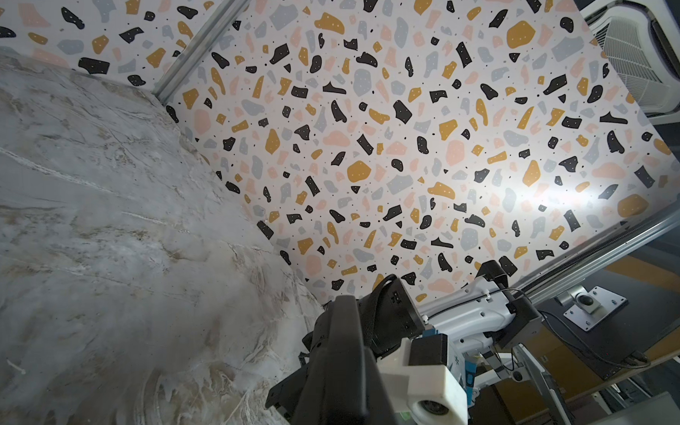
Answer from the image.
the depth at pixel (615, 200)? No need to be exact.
About 67 cm.

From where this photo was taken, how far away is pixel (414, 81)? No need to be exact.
About 67 cm.

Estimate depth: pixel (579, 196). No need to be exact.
About 68 cm.

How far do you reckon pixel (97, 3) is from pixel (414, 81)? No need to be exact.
About 65 cm.

